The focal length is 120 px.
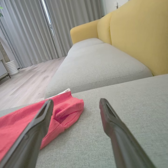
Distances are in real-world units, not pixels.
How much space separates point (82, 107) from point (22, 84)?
2.060m

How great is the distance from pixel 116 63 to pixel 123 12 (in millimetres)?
523

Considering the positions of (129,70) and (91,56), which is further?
(91,56)

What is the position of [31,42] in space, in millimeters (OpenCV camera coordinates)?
(-1606, -1266, 3471)

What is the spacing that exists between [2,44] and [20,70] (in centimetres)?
86.3

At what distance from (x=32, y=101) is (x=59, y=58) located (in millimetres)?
2345

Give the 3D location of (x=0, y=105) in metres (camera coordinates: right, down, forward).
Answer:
(-1.103, 0.286, 1.411)

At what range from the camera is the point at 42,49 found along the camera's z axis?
11.669 ft

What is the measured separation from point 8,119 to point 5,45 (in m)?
3.931

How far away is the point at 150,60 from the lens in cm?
60.3

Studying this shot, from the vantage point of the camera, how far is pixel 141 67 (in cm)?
58.5

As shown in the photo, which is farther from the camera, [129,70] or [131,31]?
[131,31]

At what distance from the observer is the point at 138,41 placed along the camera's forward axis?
0.704 m

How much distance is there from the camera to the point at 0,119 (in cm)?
26.1

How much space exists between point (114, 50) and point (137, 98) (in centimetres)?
72.6

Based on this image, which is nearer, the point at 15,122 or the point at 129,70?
the point at 15,122

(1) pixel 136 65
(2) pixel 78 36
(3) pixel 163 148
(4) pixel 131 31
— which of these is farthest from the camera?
(2) pixel 78 36

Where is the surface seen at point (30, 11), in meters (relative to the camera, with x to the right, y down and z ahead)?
(-1.460, -1.982, 3.171)

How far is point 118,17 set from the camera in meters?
1.051

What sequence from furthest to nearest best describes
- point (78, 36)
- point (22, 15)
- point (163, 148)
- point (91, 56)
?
point (22, 15) → point (78, 36) → point (91, 56) → point (163, 148)

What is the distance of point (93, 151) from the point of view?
0.184 m

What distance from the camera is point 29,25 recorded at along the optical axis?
10.815 ft

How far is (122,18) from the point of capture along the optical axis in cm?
92.9
